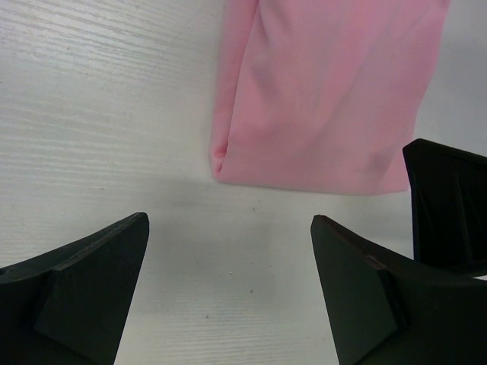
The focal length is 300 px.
- Which side would I find the pink cloth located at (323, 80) on relative to my fingers, left or right?
- right
- Is the pink cloth beyond where the jaws end up after a 0.06 m advance along their pointing direction? Answer yes or no.
- yes
